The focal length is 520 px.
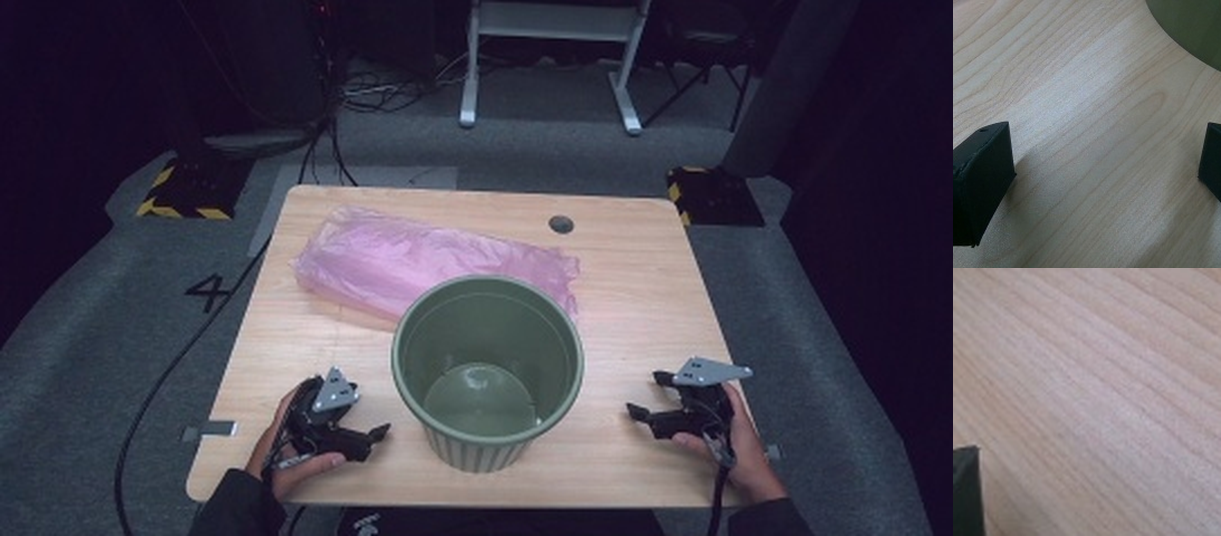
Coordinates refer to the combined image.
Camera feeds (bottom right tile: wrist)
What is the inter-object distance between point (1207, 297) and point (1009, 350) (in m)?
0.052

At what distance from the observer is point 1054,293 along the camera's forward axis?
13.8cm

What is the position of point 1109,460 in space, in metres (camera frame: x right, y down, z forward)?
(0.005, 0.012, 0.109)

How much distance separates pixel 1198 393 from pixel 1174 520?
1.23 inches

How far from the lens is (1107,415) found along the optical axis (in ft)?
0.377

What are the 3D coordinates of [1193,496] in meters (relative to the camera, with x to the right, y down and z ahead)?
(0.022, 0.019, 0.102)

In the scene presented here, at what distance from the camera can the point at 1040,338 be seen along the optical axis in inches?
5.08

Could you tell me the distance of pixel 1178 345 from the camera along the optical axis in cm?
12.5

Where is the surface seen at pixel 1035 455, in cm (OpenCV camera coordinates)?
(-1.1, 1.1, 11.0)

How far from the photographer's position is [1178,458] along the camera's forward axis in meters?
0.108

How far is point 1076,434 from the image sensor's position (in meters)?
0.113

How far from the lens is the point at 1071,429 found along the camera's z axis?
0.114 m

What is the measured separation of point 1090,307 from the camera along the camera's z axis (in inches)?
5.27

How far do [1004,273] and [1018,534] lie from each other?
7.3cm

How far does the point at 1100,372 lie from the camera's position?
0.400 ft
